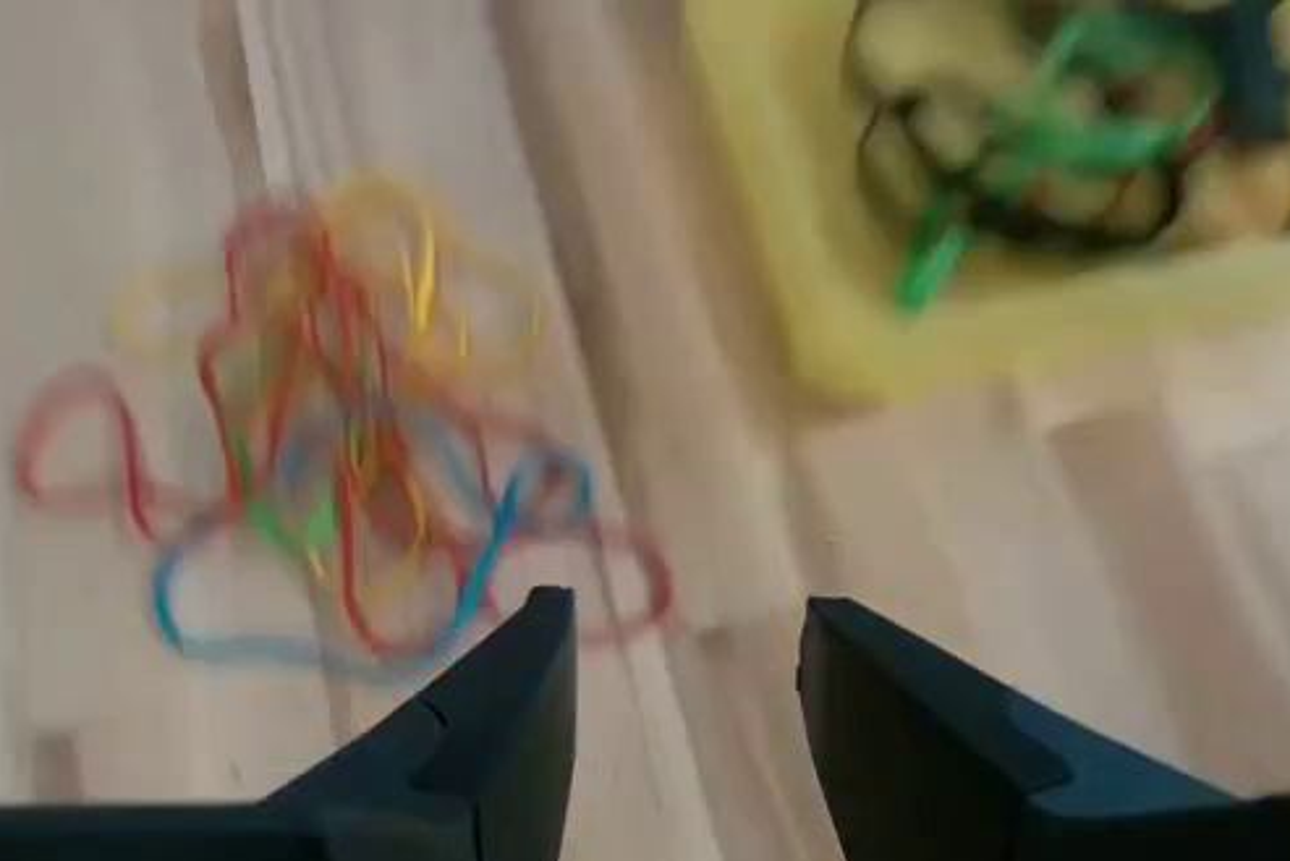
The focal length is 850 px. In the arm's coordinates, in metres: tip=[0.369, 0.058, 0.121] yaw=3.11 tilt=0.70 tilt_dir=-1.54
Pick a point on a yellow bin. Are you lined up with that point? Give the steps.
Yellow bin: at (1029, 312)
Spot straight below the gripper: (683, 699)
Gap right in the picture: about 0.095 m
Gap up in the picture: about 0.097 m
Picture right, in the arm's axes = (cos(yaw), sin(yaw)) = (cos(3.11), sin(3.11)) = (-1.000, 0.032)
Picture up, in the arm's axes = (-sin(yaw), cos(yaw)) = (-0.032, -1.000)
Move = gap right * picture right + gap up * picture up = 0.095 * (-1.000, 0.032) + 0.097 * (-0.032, -1.000) = (-0.098, -0.094) m
New position = tip + move = (0.369, 0.058) + (-0.098, -0.094) = (0.271, -0.036) m
Distance to move = sqrt((-0.098)^2 + (-0.094)^2) = 0.136 m
Lined up (within 0.02 m)? 0.136 >= 0.02, so no
